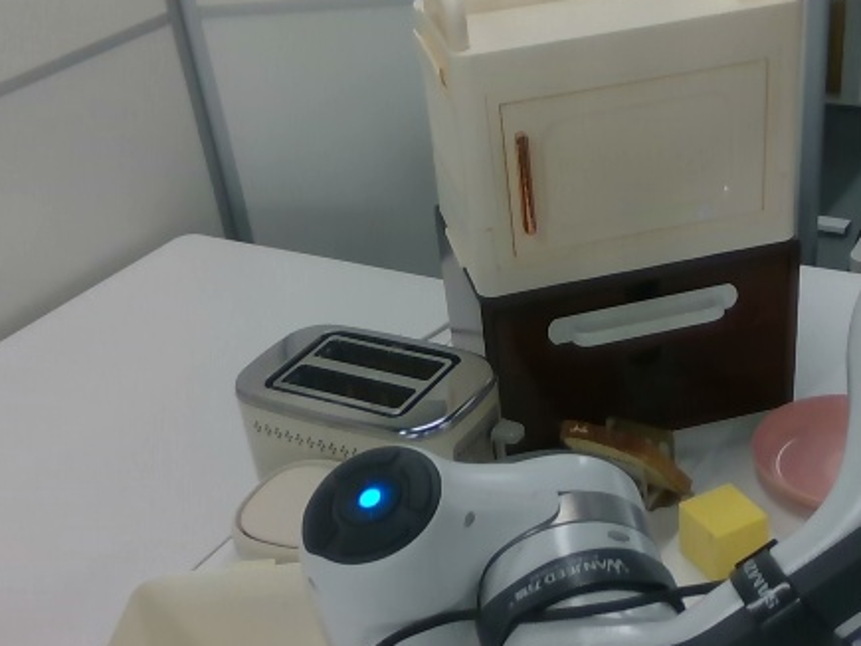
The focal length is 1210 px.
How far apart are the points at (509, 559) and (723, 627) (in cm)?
11.4
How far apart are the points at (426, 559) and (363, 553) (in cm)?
2.9
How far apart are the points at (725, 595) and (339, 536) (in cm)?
17.6
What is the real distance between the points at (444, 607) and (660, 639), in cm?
10.9
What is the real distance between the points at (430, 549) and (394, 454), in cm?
5.4
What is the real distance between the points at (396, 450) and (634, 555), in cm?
12.4
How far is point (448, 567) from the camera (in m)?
0.56
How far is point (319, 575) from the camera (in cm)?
55.6
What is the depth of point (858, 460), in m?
0.51
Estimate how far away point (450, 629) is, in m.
0.58
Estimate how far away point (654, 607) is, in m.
0.55
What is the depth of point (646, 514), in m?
0.61
